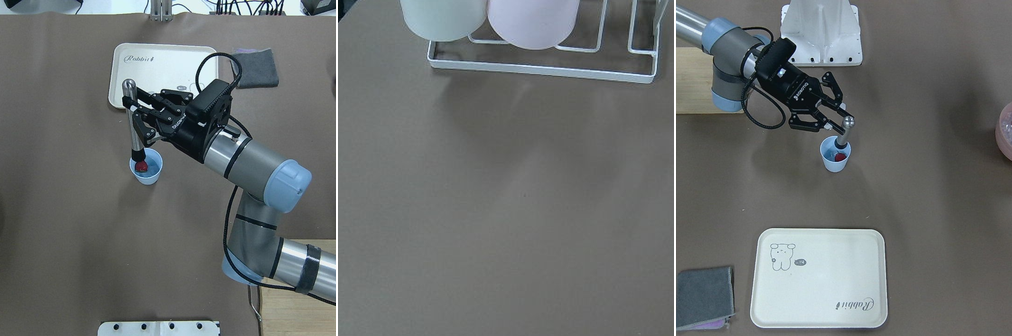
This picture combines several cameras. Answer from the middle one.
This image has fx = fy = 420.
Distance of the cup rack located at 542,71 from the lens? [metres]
0.424 m or so.
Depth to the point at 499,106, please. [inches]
Maybe 16.7 in.
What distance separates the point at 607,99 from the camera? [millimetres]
415 mm from the camera.
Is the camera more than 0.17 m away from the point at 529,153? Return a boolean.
true
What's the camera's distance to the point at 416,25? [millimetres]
Around 347 mm.
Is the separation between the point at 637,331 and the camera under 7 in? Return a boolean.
false
